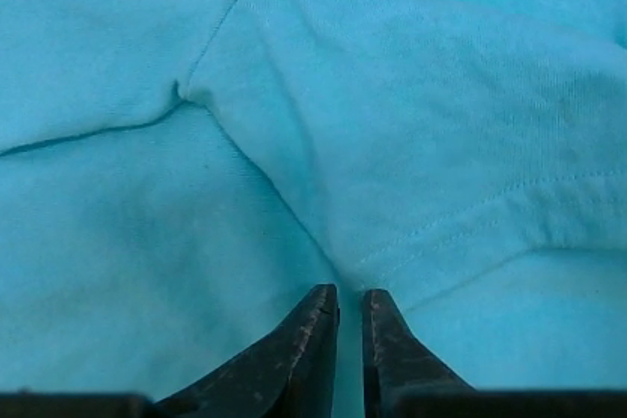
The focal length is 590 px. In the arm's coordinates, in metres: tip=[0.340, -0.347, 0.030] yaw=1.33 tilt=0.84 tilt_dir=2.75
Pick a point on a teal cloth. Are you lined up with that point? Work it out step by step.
Teal cloth: pixel (551, 106)
Going straight down, the gripper lands at: (345, 296)
Error right in the image ≈ 0.050 m
Error up in the image ≈ 0.049 m
Image right, in the arm's axes = (cos(yaw), sin(yaw)) = (cos(1.33), sin(1.33)) = (0.238, 0.971)
Image up, in the arm's axes = (-sin(yaw), cos(yaw)) = (-0.971, 0.238)
Move = error right × image right + error up × image up = 0.050 × (0.238, 0.971) + 0.049 × (-0.971, 0.238) = (-0.036, 0.060) m
Goal = tip + move = (0.340, -0.347) + (-0.036, 0.060) = (0.304, -0.287) m
Distance to move = √((-0.036)² + 0.060²) = 0.070 m
Lined up (within 0.02 m)? 0.070 ≥ 0.02, so no
